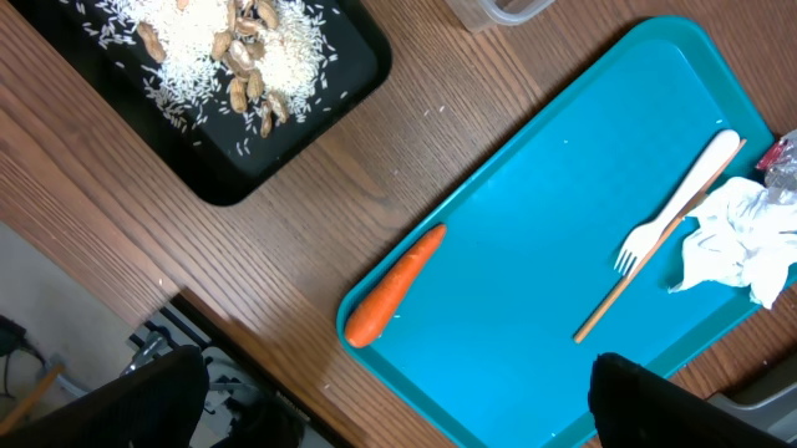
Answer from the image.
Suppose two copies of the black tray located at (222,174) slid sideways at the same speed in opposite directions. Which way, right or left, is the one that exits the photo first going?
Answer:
Left.
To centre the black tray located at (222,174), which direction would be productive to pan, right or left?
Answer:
Left.
